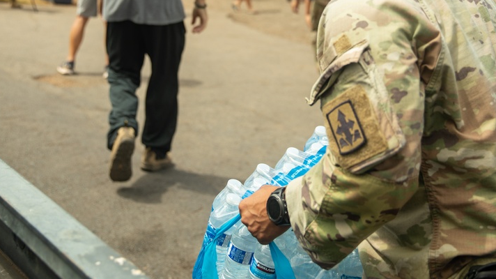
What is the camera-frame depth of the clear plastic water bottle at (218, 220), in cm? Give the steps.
Edge pixels: (238, 192), (218, 275)
True size across the view ≈ 26.7 cm
Size in the image = √((238 − 218)² + (275 − 192)²) = 85 px
Focal length ≈ 660 px
Distance from the camera = focal length × true size / size in the image = 660 × 26.7 / 85 = 207.3 cm
